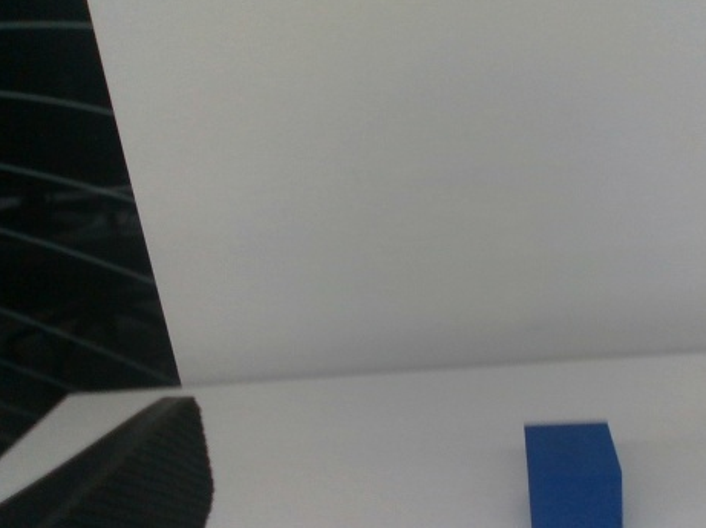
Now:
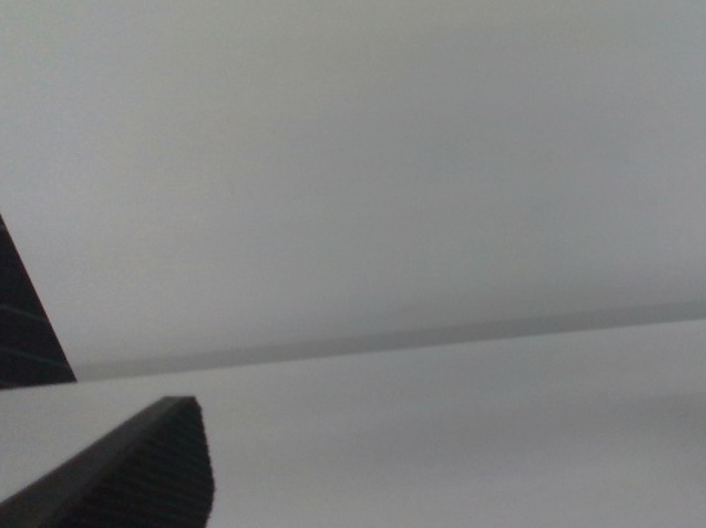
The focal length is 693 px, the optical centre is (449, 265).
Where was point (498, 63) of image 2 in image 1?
[639, 34]
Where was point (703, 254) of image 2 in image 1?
out of view
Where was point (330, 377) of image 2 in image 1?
[454, 387]
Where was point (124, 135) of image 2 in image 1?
[263, 119]
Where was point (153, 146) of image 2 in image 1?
[289, 131]
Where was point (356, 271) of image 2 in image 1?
[484, 281]
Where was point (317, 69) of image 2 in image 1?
[451, 46]
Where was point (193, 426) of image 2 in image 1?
on the gripper
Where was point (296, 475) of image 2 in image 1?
[413, 470]
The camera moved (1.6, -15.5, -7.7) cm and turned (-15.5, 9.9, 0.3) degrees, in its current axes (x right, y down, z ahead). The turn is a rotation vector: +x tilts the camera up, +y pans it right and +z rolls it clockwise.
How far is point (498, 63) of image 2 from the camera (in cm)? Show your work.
Same point in image 1: (639, 34)
Lens distortion: small
Without the rotation = (639, 34) rotated by (15.5, -9.9, -0.3) degrees = (530, -189)
Parallax in y = -189 − 63 = -252 px
Pixels from centre = -189 − 265 = -454 px
Depth = (focal length × move down − pixels from centre × move ahead) ÷ parallax = (693 × (-15.5) − (-454) × (-7.7)) ÷ (-252) = (-10741.5 − 3495.8) ÷ (-252) = -14237.3 ÷ (-252) = 56.5 cm
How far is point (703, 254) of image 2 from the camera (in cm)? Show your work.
Same point in image 1: out of view, so can't triangulate
Depth by eye ≈ 72.0 cm
